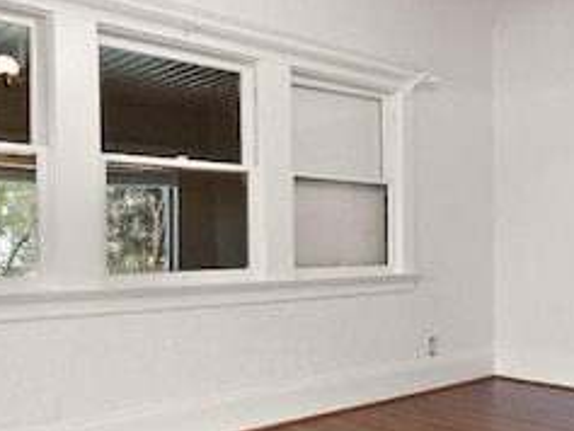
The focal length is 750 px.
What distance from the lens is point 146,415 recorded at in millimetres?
3842

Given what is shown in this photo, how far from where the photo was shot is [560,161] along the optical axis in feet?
17.3

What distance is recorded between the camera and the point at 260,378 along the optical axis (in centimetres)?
430

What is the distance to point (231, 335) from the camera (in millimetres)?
4197

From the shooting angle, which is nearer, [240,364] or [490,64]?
[240,364]

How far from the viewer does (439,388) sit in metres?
5.20

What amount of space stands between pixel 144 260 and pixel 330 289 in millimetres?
1235

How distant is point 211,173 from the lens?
169 inches

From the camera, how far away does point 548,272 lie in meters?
5.31

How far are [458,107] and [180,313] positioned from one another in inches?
106

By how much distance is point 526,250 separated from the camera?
5.47m

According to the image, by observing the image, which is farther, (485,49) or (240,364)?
(485,49)

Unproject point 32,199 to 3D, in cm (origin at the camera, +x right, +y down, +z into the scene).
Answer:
(-117, -6, 362)

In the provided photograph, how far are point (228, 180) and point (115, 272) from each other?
0.87m

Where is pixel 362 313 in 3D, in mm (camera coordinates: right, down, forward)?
(502, 647, 4814)

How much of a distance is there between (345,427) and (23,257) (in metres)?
1.98

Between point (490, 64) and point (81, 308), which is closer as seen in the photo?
point (81, 308)

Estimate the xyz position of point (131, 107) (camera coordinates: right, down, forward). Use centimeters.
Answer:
(-78, -55, 398)

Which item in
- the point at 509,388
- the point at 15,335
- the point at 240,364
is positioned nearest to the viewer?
the point at 15,335

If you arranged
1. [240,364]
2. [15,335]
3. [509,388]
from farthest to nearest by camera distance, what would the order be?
1. [509,388]
2. [240,364]
3. [15,335]

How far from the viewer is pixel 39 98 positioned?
367 cm

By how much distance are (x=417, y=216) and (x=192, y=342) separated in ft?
6.35

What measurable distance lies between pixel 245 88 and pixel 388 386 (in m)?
2.15
